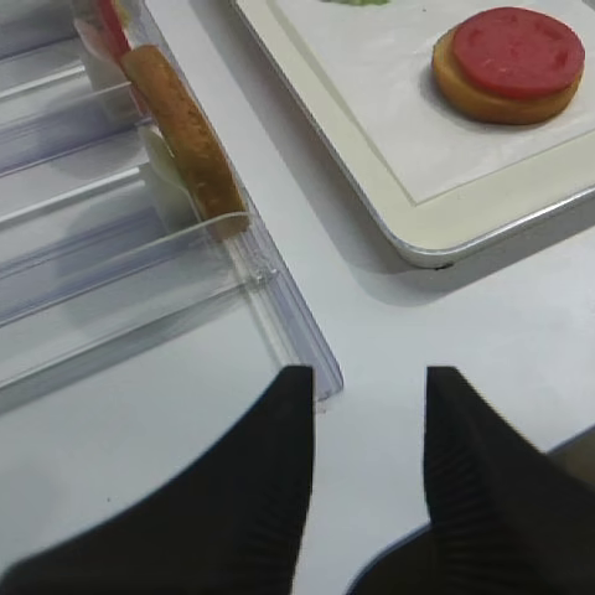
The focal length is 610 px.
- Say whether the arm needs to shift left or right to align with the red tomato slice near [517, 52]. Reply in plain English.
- To line up with the red tomato slice near [517, 52], the gripper must shift right.
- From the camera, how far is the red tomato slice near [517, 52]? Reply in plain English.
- Looking through the camera, the red tomato slice near [517, 52] is about 383 millimeters away.
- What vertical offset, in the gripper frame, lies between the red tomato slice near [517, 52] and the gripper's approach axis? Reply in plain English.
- From the hand camera's perspective, the red tomato slice near [517, 52] is offset from the gripper centerline by 57 millimeters up.
